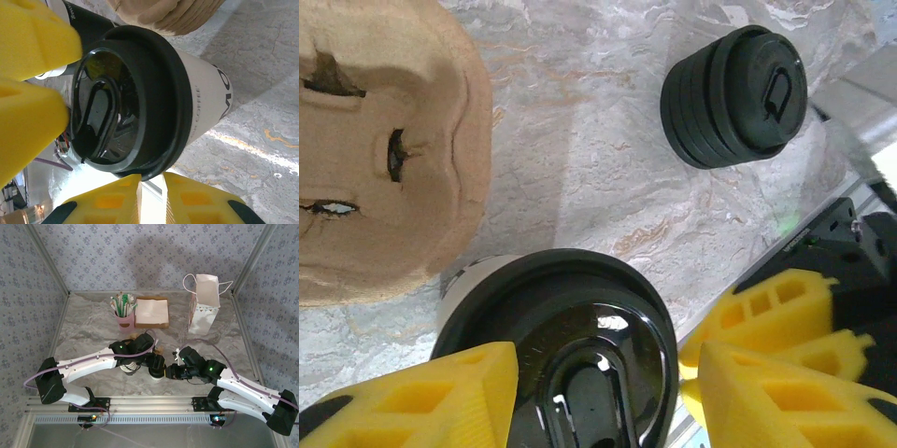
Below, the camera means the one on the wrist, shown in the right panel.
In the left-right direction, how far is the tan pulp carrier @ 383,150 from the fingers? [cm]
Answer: left 9.2 cm
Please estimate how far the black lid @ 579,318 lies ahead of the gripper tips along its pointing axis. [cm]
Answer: ~1.6 cm
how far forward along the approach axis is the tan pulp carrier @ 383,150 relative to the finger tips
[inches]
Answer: ~3.1 in
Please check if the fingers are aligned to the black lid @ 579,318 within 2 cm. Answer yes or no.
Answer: yes
